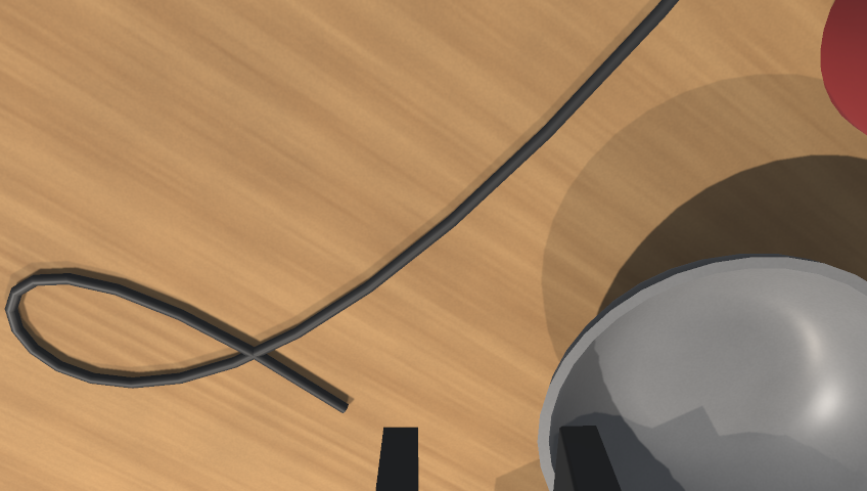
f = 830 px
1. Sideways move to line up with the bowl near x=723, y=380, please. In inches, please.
right: 3.1
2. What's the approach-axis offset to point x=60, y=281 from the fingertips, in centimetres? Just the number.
10.8
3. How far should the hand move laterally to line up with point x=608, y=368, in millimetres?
right: 45
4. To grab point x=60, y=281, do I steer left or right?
left
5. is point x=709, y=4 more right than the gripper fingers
yes
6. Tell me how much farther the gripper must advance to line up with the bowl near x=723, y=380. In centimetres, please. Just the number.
10.7
